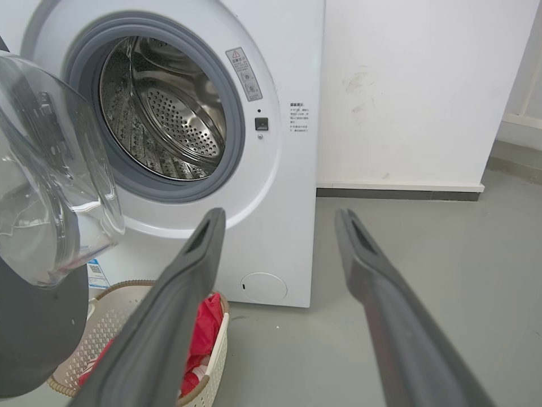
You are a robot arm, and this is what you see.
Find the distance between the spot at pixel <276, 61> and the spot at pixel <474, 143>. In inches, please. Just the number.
37.2

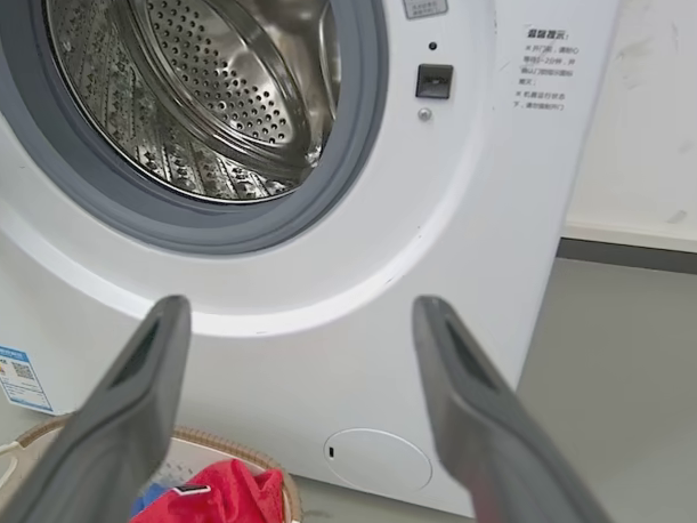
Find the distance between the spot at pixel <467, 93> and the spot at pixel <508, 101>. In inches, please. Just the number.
1.2

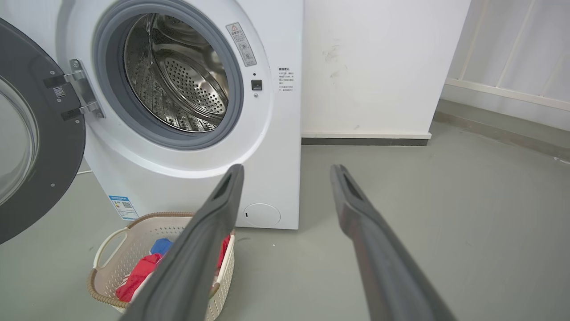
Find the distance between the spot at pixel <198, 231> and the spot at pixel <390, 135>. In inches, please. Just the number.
47.5

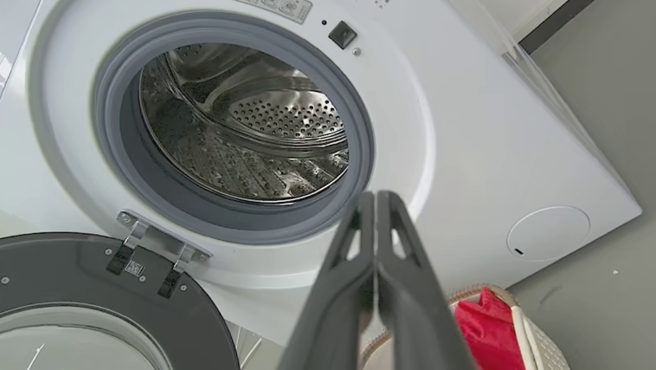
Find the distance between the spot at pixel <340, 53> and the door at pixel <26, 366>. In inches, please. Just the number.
19.8

